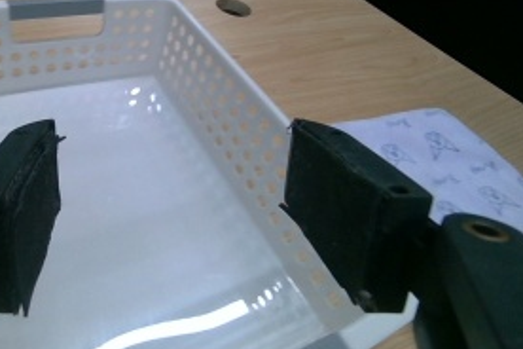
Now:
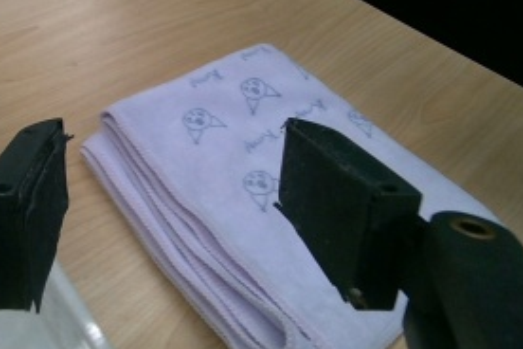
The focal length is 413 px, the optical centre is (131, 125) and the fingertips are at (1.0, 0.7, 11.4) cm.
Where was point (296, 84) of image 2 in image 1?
[472, 145]
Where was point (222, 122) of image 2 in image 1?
[412, 159]
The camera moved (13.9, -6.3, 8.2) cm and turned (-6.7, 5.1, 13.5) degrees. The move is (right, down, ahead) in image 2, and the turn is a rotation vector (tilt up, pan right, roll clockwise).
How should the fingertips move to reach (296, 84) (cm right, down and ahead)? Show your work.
Same point in image 1: (472, 145)
Lens distortion: small
Corrected for the turn = (472, 145) rotated by (6.7, -5.1, -13.5) degrees = (408, 25)
Disparity in x = 408 - 296 = 112 px
Pixels from centre = 408 - 131 = 277 px
Depth = (focal length * move right - pixels from centre * move ahead) / disparity = (413 * 13.9 - 277 * 8.2) / 112 = (5740.7 - 2271.4) / 112 = 3469.3 / 112 = 31.0 cm
Right of the camera = (x - centre x) * depth / focal length = (296 - 131) * 31.0 / 413 = 12.4 cm
Down from the camera = (y - centre y) * depth / focal length = (84 - 125) * 31.0 / 413 = -3.1 cm
From the fingertips = (right, down, depth) - fingertips = (12.4, -3.1, 31.0) - (1.0, 0.7, 11.4) = (11.4, -3.8, 19.6) cm
Between the fingers? no
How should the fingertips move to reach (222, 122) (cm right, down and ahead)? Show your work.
Same point in image 1: (412, 159)
Lens distortion: small
Corrected for the turn = (412, 159) rotated by (6.7, -5.1, -13.5) degrees = (358, 51)
Disparity in x = 358 - 222 = 136 px
Pixels from centre = 358 - 131 = 227 px
Depth = (focal length * move right - pixels from centre * move ahead) / disparity = (413 * 13.9 - 227 * 8.2) / 136 = (5740.7 - 1861.4) / 136 = 3879.3 / 136 = 28.5 cm
Right of the camera = (x - centre x) * depth / focal length = (222 - 131) * 28.5 / 413 = 6.3 cm
Down from the camera = (y - centre y) * depth / focal length = (122 - 125) * 28.5 / 413 = -0.2 cm
From the fingertips = (right, down, depth) - fingertips = (6.3, -0.2, 28.5) - (1.0, 0.7, 11.4) = (5.3, -0.9, 17.1) cm
Between the fingers? no
